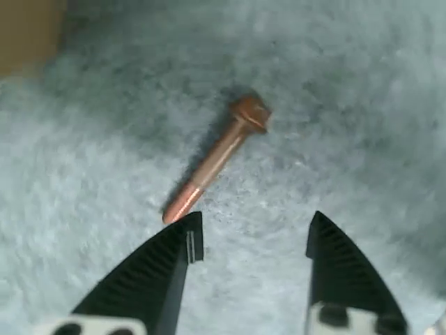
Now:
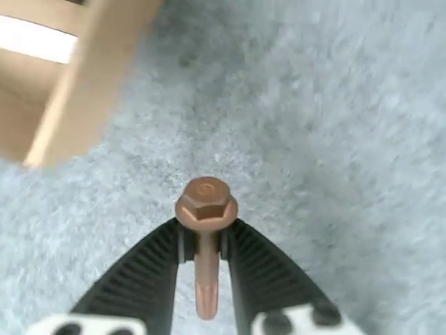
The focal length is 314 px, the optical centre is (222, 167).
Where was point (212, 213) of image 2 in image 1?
moved
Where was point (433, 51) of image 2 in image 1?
out of view
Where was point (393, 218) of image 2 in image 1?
out of view
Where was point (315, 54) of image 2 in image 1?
out of view
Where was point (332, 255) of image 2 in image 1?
[435, 136]
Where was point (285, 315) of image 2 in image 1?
on the gripper
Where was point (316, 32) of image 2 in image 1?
out of view
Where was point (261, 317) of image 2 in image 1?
on the gripper
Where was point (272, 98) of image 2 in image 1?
out of view
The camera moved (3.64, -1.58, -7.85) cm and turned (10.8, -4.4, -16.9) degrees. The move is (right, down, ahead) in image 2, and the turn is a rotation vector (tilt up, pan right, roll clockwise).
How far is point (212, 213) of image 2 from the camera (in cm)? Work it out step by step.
Match in image 1: it moved, so can't triangulate
Estimated depth ≈ 11.3 cm
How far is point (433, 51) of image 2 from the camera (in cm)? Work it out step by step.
Match in image 1: out of view, so can't triangulate
Estimated depth ≈ 18.4 cm
